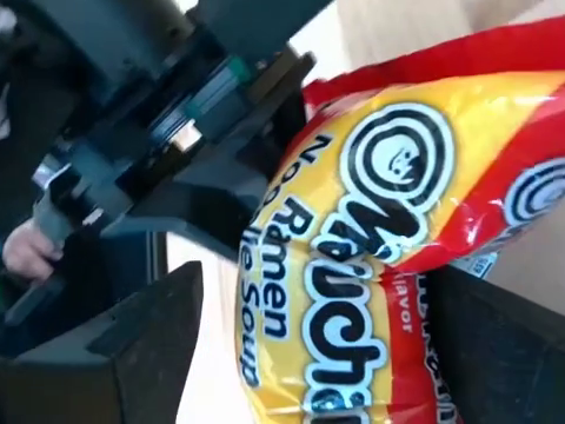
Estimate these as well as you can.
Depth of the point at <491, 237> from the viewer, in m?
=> 0.079
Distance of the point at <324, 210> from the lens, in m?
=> 0.086
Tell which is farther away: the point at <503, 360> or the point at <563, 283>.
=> point at <563, 283>
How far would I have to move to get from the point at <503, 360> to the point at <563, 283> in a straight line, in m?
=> 0.043
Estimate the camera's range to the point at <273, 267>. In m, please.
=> 0.089
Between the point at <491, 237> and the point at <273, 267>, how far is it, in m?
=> 0.047
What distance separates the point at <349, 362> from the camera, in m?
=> 0.085
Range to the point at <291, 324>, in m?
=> 0.087
